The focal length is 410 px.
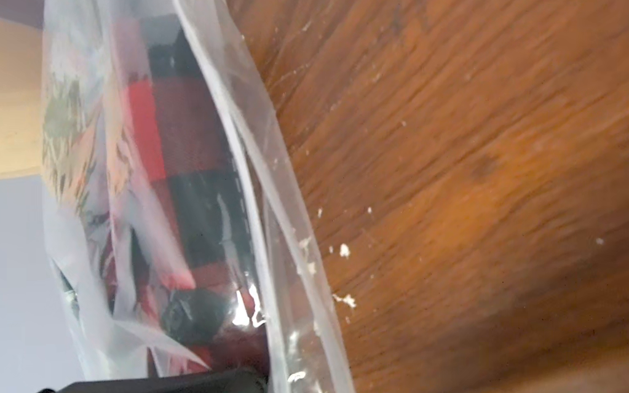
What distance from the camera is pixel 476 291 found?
9.3 cm

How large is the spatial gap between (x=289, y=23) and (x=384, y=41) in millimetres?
44

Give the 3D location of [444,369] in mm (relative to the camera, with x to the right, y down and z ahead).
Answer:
(34, 42, 101)

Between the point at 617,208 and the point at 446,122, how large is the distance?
0.042m

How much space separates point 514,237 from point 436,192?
2.3 centimetres

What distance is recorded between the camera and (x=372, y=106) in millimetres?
116

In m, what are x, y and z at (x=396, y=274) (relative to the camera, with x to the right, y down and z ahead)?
(0.024, 0.021, 0.114)

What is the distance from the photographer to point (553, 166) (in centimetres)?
7.7

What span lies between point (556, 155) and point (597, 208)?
0.012 m

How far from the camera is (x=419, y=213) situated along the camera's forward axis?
10.6 cm

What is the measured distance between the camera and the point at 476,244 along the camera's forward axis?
0.304 feet

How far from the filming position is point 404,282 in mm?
111

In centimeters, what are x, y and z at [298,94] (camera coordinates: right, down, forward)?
(-0.4, -3.0, 14.1)

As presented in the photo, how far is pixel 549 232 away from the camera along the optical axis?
0.078m

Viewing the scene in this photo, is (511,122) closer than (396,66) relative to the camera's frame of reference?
Yes

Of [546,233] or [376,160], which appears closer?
[546,233]

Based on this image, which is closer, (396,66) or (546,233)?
(546,233)

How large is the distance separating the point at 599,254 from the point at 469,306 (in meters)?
0.033

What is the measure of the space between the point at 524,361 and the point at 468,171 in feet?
0.139

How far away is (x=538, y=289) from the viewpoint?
0.266 feet

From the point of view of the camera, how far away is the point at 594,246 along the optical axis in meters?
0.072
